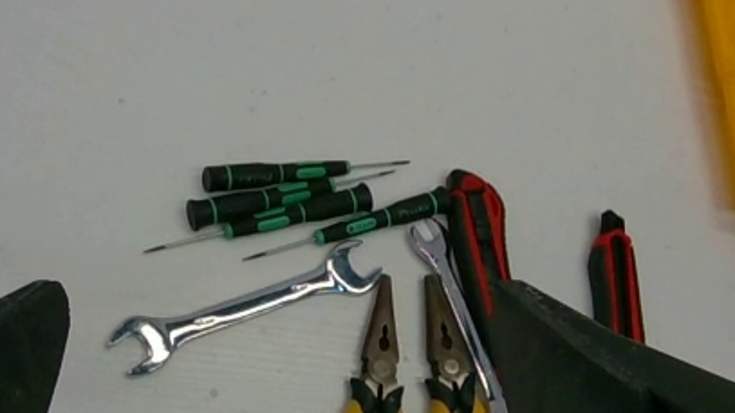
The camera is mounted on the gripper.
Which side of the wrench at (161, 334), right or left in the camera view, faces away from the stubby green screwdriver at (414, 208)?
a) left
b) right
a) left
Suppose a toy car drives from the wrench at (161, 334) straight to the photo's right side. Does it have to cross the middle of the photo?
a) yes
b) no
a) yes
